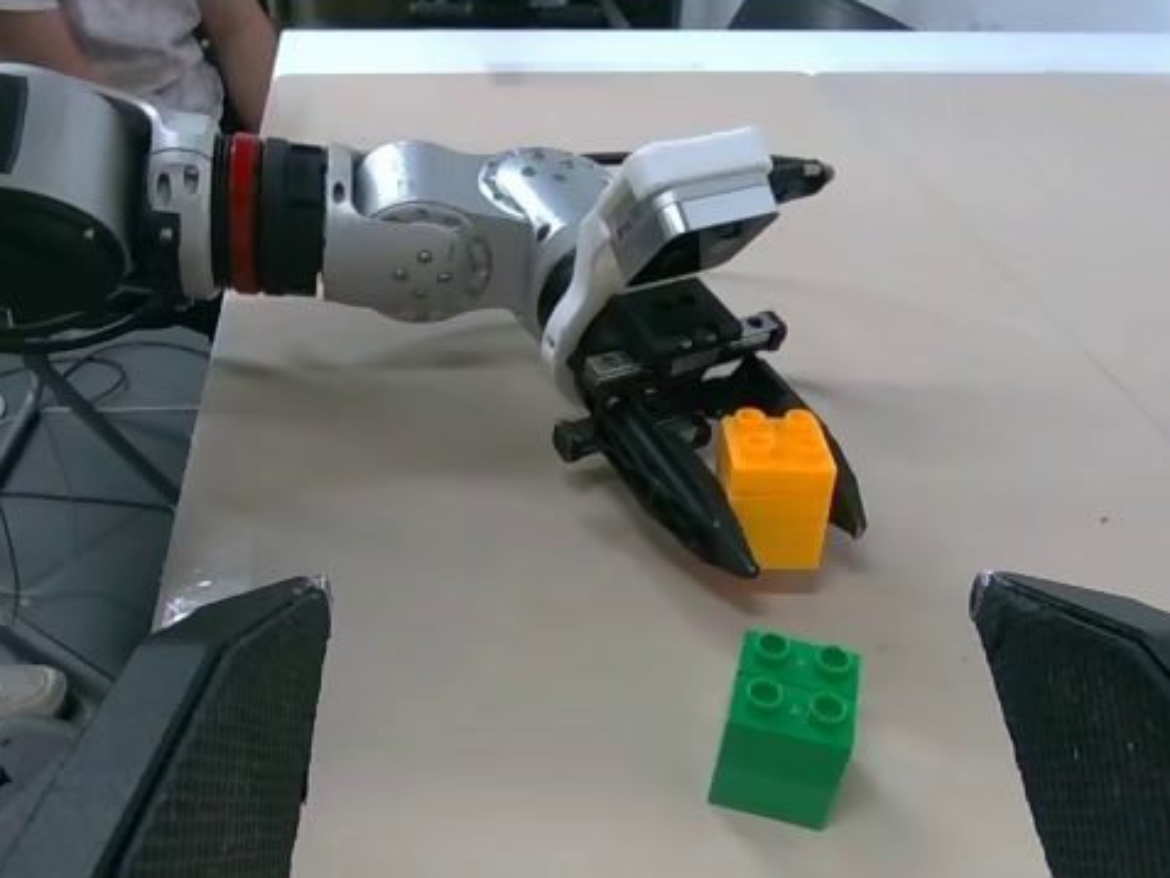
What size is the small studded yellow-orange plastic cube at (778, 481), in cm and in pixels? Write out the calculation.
Real size ~ 4.7 cm
Edge pixels: (778, 420), (778, 567)
Size in the image = 567 - 420 = 147 px
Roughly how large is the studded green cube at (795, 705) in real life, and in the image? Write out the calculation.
Real size ~ 4.7 cm
Edge pixels: (770, 818), (810, 644)
Size in the image = sqrt((810 - 770)**2 + (818 - 644)**2) = 179 px
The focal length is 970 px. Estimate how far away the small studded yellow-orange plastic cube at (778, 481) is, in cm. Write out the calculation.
Depth = focal length * real size / size in the image = 970 * 4.7 / 147 = 31.0 cm
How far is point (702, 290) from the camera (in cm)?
34.6
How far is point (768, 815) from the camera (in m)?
0.25
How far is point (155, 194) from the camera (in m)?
0.33
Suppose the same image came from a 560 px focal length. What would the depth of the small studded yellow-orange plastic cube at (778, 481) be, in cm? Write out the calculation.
Depth = focal length * real size / size in the image = 560 * 4.7 / 147 = 17.9 cm
